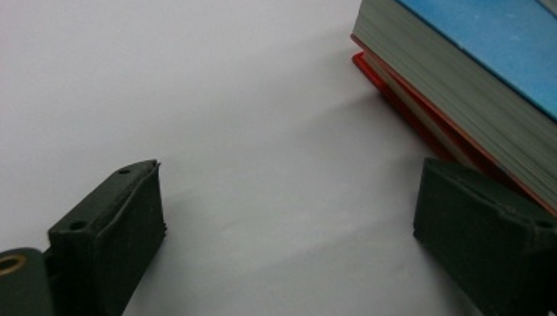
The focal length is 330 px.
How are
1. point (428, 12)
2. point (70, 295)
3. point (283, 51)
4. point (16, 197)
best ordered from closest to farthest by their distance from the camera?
point (70, 295) < point (428, 12) < point (16, 197) < point (283, 51)

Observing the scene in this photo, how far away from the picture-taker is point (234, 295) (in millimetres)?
93

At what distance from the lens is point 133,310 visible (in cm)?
9.0

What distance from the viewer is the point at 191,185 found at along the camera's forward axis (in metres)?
0.109

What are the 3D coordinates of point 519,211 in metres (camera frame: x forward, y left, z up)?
(0.064, -0.045, -0.010)

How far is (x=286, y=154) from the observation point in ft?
0.380

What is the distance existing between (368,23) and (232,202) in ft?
0.226

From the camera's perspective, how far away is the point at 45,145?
4.54 inches

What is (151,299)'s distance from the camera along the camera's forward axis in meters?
0.092

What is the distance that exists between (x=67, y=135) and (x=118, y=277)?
0.247 ft

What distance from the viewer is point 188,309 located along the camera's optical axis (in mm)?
91

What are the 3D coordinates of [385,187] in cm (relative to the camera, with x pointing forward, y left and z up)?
(11.1, -3.5, -1.0)

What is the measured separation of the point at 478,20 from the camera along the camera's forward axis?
8.3 cm

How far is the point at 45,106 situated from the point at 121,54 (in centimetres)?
3.7

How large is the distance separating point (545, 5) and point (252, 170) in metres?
0.091

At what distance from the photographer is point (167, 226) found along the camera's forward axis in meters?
0.102

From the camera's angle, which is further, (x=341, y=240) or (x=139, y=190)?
(x=341, y=240)

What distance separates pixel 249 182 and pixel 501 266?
0.070 meters

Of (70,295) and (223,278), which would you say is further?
(223,278)

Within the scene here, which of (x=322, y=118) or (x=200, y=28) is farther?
(x=200, y=28)

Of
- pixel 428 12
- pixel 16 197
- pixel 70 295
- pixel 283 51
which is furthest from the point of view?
pixel 283 51

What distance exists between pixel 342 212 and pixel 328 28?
3.38 inches

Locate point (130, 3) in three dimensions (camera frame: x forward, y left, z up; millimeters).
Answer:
(153, 71, 74)
